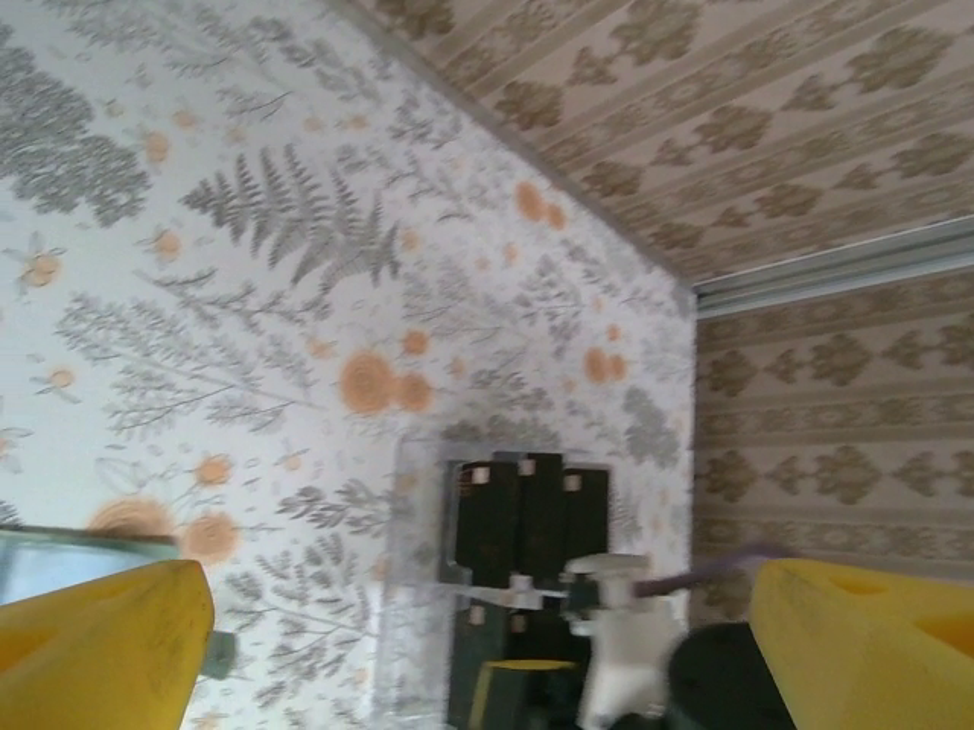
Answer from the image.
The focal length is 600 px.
So how far away from us is the rack @ <419, 517> in this picture?
43.9 centimetres.

The rack @ <419, 517>, left of the hand or right of it?
Left.

